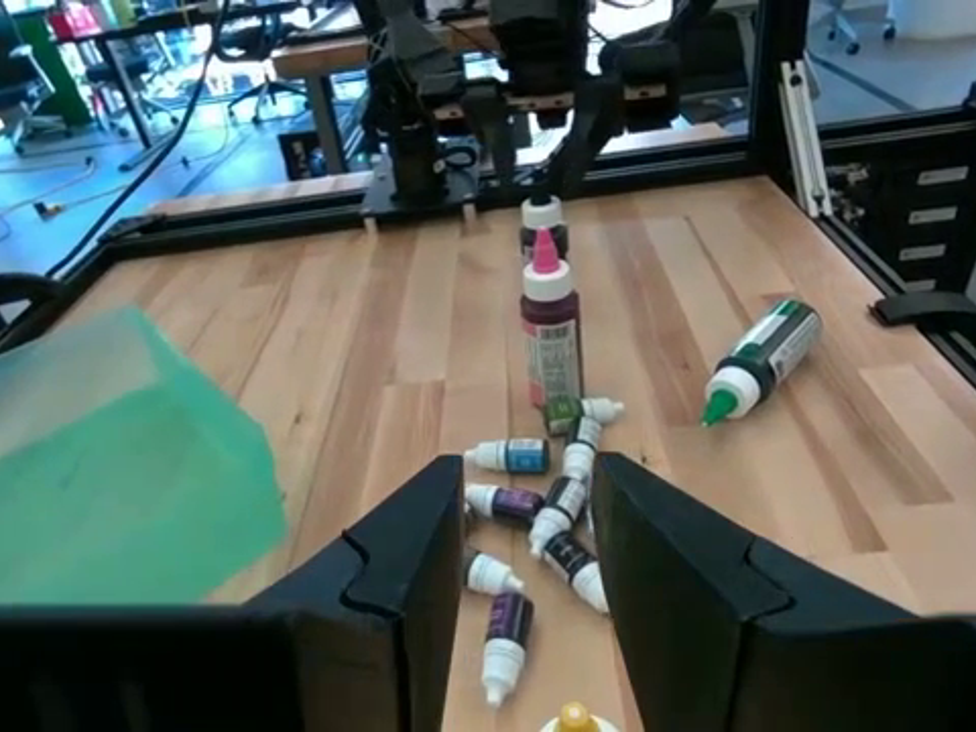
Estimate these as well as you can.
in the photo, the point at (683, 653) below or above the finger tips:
below
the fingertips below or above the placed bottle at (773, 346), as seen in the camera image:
below
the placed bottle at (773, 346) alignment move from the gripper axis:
17 cm right, 6 cm down
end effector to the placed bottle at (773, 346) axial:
28 cm
